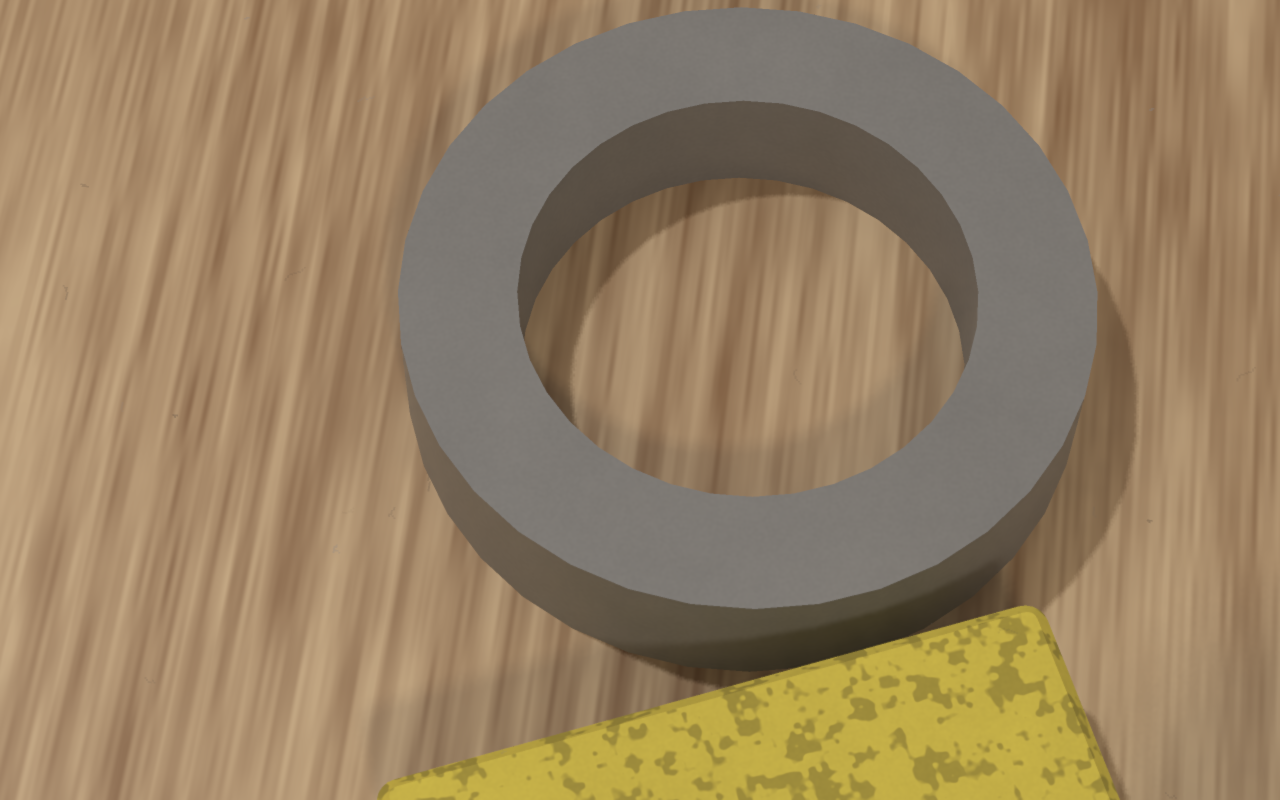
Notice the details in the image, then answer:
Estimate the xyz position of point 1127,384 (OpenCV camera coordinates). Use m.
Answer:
(0.083, -0.003, 0.527)

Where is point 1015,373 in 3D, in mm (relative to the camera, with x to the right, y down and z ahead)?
(61, -4, 500)

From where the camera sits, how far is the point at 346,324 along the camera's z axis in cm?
53.2

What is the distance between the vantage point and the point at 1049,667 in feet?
1.538

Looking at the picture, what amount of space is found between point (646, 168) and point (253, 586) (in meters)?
0.101

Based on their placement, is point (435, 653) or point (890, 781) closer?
point (890, 781)

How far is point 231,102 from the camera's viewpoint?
1.818ft

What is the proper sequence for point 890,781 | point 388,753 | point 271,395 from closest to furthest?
point 890,781, point 388,753, point 271,395

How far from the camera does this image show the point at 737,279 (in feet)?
1.761

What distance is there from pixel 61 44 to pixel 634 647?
0.160 meters

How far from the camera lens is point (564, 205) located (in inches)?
20.70

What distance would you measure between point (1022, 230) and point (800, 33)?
0.054 metres

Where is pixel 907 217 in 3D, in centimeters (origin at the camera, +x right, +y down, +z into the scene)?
(4.6, -3.2, 53.4)

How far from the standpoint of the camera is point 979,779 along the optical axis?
0.460m

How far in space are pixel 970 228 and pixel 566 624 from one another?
0.309ft

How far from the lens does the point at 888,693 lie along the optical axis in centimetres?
46.7

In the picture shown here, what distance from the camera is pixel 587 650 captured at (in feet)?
1.648

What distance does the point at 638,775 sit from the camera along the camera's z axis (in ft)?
1.509

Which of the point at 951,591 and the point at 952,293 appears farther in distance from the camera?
the point at 952,293

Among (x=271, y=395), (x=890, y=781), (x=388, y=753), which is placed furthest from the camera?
(x=271, y=395)

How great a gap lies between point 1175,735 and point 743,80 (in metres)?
0.132

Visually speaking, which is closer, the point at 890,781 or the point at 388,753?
the point at 890,781
